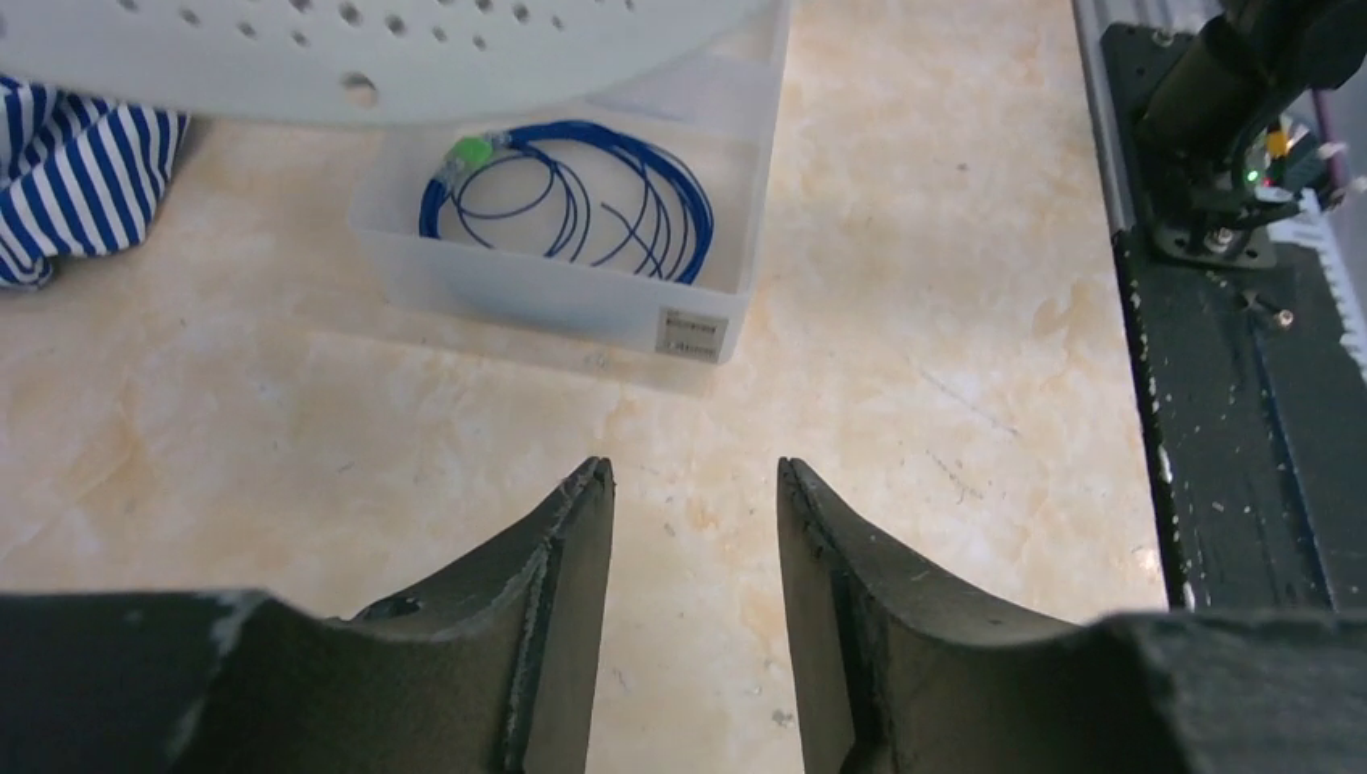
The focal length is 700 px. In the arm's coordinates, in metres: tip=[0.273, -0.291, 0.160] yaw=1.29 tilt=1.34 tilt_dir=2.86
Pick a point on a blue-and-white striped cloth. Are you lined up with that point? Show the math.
Blue-and-white striped cloth: pixel (87, 149)
Where the gripper would land if lowered straight down: (692, 603)
Gap right in the image ≈ -0.275 m
Gap up in the image ≈ 0.190 m
Image right, in the arm's axes = (cos(yaw), sin(yaw)) = (cos(1.29), sin(1.29)) = (0.277, 0.961)
Image up, in the arm's axes = (-sin(yaw), cos(yaw)) = (-0.961, 0.277)
Move = gap right · image right + gap up · image up = -0.275 · (0.277, 0.961) + 0.190 · (-0.961, 0.277) = (-0.259, -0.212) m
New position = tip + move = (0.273, -0.291) + (-0.259, -0.212) = (0.014, -0.503) m
Length of the move = √((-0.259)² + (-0.212)²) = 0.335 m
Lined up (within 0.02 m)? 0.335 ≥ 0.02, so no
